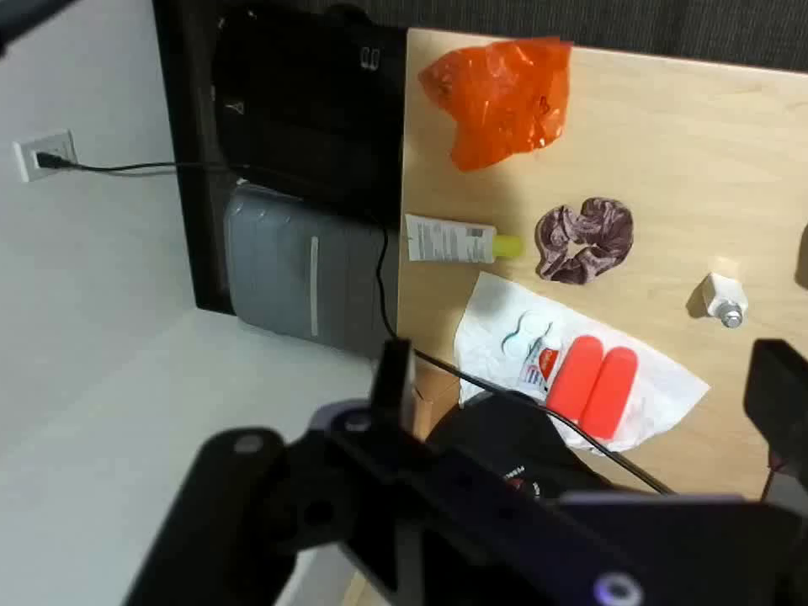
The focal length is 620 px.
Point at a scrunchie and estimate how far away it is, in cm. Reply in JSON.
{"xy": [603, 231], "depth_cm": 59.7}
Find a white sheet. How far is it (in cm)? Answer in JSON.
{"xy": [661, 395], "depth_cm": 69.0}
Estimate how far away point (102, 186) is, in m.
1.23
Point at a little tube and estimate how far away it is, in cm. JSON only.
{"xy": [539, 369], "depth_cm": 70.5}
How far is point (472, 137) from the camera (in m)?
0.59
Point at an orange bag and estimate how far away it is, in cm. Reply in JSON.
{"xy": [508, 101], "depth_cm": 56.4}
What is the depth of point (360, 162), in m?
1.20
